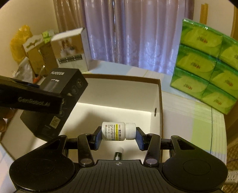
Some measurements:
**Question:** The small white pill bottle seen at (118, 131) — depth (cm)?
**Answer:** 12.6 centimeters

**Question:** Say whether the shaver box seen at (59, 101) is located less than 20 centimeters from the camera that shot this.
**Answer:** yes

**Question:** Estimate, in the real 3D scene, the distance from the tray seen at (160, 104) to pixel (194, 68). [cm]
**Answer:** 21.7 centimeters

